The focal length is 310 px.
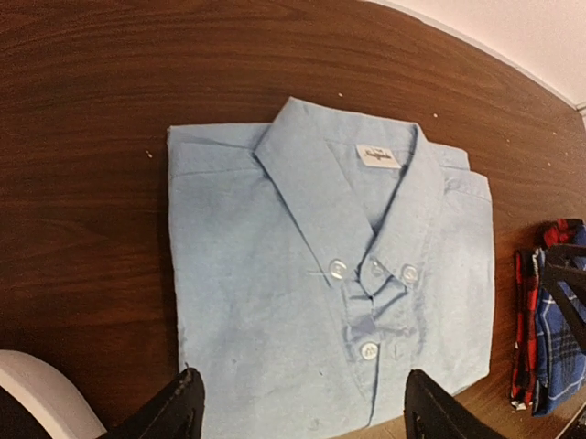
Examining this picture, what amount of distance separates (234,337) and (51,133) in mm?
186

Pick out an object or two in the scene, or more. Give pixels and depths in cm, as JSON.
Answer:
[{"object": "blue shirt", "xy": [330, 275], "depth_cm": 19.0}]

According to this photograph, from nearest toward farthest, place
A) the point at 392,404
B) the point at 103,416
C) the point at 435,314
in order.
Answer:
the point at 103,416
the point at 392,404
the point at 435,314

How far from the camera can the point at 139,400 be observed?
0.166m

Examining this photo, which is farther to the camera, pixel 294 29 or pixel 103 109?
pixel 294 29

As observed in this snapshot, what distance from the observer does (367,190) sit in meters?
0.208

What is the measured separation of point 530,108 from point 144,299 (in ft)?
1.840

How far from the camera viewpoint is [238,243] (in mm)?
172

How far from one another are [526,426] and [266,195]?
520 mm

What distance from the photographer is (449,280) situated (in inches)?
9.02

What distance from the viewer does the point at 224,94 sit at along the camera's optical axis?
0.205 metres

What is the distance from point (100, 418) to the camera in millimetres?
153

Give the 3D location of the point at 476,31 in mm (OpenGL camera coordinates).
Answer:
(259, 291, -339)

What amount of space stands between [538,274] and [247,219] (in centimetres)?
33.5

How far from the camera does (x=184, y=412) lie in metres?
0.077

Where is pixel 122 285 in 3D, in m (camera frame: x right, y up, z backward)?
(-0.113, -0.036, -0.171)

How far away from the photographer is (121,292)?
0.559 ft

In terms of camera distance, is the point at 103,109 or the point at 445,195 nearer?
the point at 103,109
